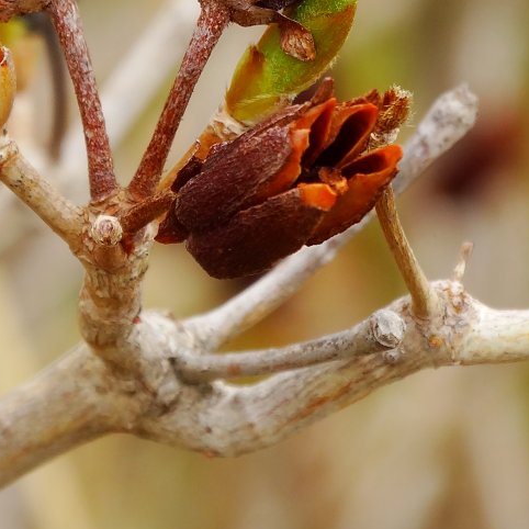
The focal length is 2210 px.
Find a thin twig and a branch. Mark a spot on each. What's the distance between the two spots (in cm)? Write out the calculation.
Thin twig: at (314, 257), depth ≈ 11.2 cm
Branch: at (296, 353), depth ≈ 10.1 cm
Difference across the image ≈ 0.4 cm
Depth difference = 11.2 − 10.1 = 1.1 cm
Distance = √(difference across the image² + depth difference²) = √(0.4² + 1.1²) = 1.2 cm
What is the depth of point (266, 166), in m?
0.096
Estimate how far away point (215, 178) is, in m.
0.097
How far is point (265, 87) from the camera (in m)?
0.104
